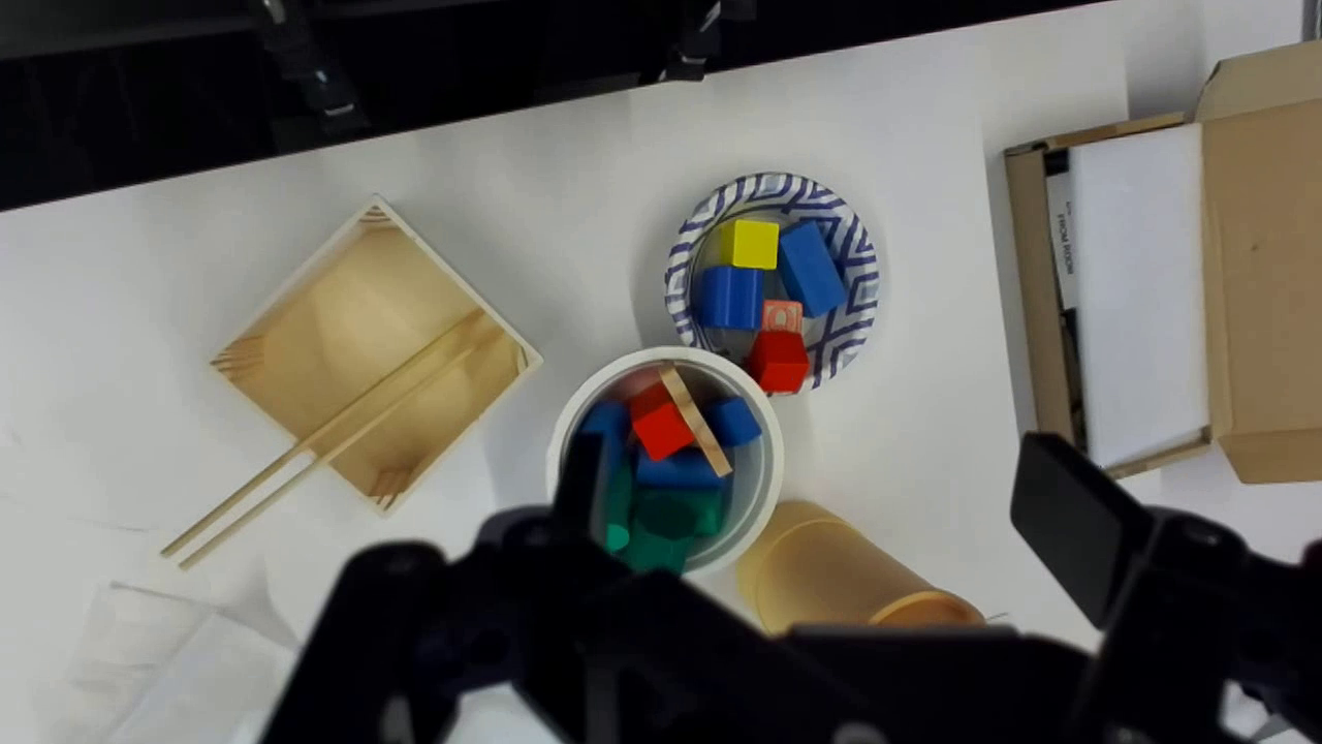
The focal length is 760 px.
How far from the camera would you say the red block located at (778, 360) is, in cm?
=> It's 48.9 cm away.
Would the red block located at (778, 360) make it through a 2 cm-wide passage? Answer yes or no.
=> no
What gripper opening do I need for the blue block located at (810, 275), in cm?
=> Best guess: 3.5 cm.
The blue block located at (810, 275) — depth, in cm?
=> The camera is 51.1 cm from the blue block located at (810, 275).
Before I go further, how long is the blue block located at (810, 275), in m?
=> 0.061 m.
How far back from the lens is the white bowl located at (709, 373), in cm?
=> The camera is 48.5 cm from the white bowl located at (709, 373).
